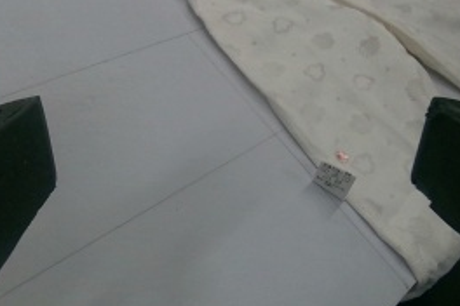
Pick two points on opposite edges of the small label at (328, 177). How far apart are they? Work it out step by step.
Actual span ≈ 1.9 cm
Edge pixels: (317, 171), (349, 188)
Span in pixels = √((349 − 317)² + (188 − 171)²) = 36 px
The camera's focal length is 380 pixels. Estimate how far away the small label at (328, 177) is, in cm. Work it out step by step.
Depth = focal length × actual span ÷ span in pixels = 380 × 1.9 ÷ 36 = 20.1 cm
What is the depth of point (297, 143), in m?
0.23
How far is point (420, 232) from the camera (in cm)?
20.9
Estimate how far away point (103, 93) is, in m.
0.21
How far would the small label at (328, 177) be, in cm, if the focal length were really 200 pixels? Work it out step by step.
Depth = focal length × actual span ÷ span in pixels = 200 × 1.9 ÷ 36 = 10.6 cm
